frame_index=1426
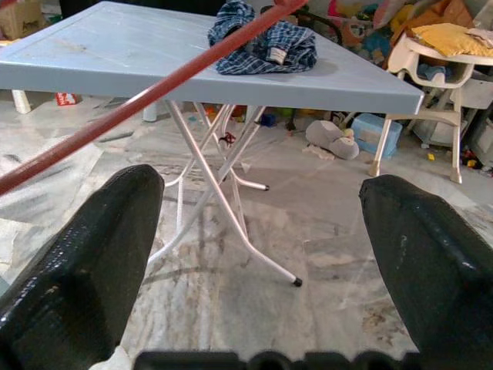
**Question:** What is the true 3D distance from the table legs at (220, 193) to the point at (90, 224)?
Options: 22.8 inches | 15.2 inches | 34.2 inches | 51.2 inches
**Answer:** 34.2 inches

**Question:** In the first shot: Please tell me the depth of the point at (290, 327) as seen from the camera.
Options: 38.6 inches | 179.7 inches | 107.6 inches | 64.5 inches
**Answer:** 38.6 inches

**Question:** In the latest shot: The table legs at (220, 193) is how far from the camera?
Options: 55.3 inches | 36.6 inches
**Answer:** 36.6 inches

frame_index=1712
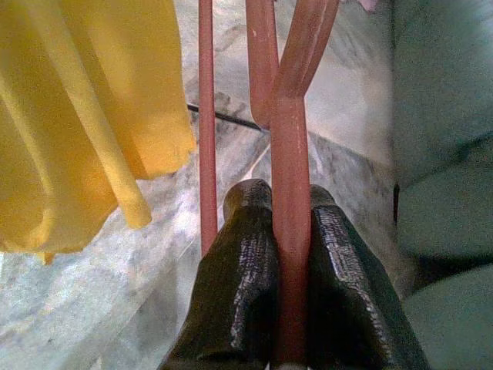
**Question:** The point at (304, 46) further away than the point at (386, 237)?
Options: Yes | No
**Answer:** No

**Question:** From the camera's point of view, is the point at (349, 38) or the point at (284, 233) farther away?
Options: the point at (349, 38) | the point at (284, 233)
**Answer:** the point at (349, 38)

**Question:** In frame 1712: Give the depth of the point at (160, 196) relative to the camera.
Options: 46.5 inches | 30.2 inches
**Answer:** 30.2 inches

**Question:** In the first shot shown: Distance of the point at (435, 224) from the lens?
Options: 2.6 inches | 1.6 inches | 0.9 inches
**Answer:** 2.6 inches

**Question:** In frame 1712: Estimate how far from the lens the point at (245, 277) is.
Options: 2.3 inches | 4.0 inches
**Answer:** 2.3 inches

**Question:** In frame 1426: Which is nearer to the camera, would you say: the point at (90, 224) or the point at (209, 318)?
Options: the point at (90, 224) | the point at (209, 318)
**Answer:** the point at (90, 224)

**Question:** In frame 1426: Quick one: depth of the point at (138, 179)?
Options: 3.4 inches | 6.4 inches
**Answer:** 3.4 inches

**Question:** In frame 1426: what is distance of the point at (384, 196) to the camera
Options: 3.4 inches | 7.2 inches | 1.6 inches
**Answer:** 3.4 inches

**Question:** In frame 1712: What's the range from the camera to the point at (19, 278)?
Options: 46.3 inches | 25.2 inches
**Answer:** 25.2 inches

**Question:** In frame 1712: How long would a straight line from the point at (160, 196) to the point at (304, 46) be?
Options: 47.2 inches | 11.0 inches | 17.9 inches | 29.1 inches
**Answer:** 29.1 inches

